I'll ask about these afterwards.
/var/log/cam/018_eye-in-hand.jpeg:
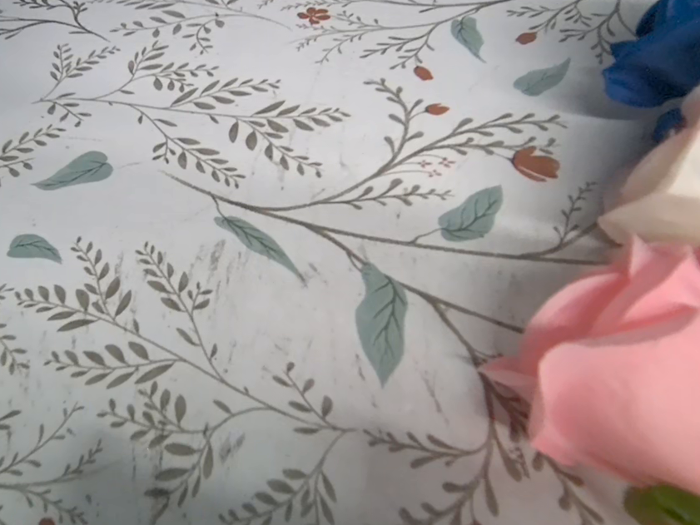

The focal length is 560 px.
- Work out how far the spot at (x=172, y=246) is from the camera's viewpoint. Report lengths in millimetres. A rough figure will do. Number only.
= 191
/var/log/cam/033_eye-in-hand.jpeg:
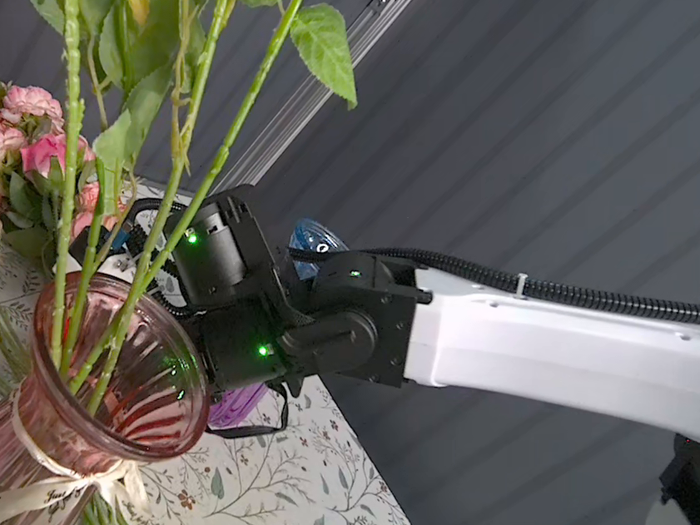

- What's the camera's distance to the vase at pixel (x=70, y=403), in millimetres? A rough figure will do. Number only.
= 205
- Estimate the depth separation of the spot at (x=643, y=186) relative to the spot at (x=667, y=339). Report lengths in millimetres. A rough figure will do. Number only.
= 429
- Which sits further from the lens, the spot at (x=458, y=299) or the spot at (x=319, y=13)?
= spot at (x=458, y=299)
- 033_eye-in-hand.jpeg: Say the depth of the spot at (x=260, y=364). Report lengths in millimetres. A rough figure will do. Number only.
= 369
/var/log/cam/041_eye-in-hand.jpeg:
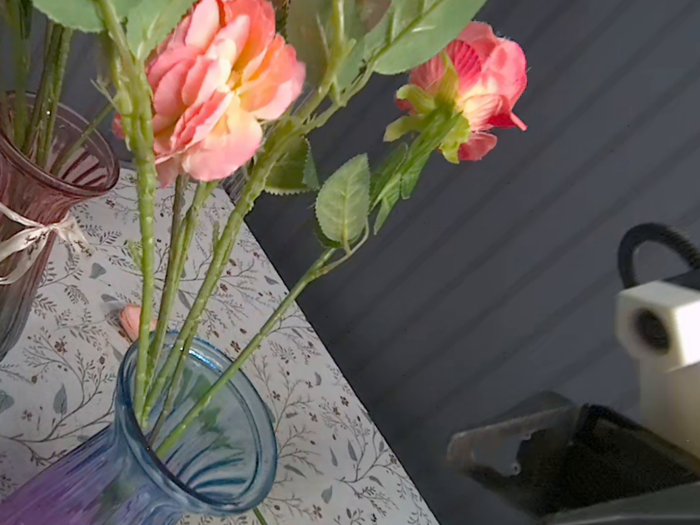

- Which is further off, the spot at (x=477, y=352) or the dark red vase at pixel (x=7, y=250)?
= spot at (x=477, y=352)
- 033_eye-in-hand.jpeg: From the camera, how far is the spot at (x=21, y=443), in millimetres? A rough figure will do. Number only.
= 230
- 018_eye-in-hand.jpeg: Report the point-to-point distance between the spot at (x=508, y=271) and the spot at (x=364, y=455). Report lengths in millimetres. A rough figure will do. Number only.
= 77
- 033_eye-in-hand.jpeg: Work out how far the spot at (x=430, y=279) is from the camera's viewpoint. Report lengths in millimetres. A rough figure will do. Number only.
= 368
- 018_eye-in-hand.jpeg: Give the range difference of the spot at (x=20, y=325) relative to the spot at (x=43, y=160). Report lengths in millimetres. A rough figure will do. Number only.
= -46
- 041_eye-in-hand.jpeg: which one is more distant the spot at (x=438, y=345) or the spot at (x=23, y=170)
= spot at (x=438, y=345)
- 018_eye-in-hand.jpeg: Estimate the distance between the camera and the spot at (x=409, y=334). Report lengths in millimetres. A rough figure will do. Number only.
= 182
